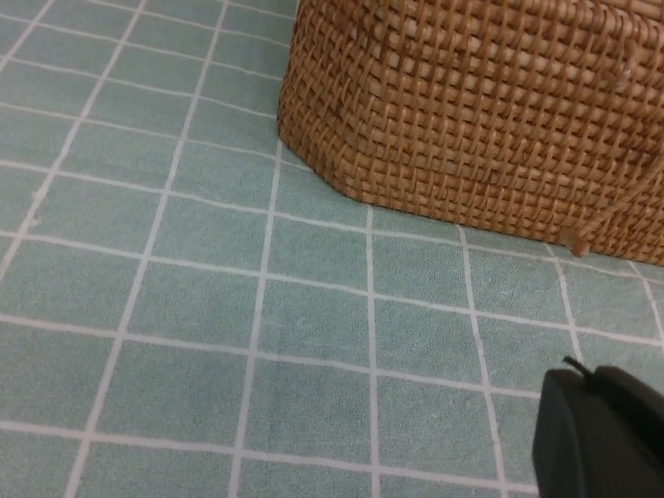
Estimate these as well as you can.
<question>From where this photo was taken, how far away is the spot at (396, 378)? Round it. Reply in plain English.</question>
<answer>The camera is separated from the spot at (396, 378) by 25cm.</answer>
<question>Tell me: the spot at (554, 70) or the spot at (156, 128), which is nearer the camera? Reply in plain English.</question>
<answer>Of the spot at (156, 128) and the spot at (554, 70), the one nearer the lens is the spot at (554, 70).</answer>
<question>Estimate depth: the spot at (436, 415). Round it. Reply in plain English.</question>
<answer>The spot at (436, 415) lies at roughly 25cm from the camera.</answer>
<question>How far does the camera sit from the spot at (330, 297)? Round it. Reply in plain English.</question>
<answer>Judging by eye, the spot at (330, 297) is 28cm from the camera.</answer>
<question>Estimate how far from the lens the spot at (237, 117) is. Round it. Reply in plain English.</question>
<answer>The distance from the camera to the spot at (237, 117) is 36cm.</answer>
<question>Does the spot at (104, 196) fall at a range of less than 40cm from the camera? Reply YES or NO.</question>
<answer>YES.</answer>
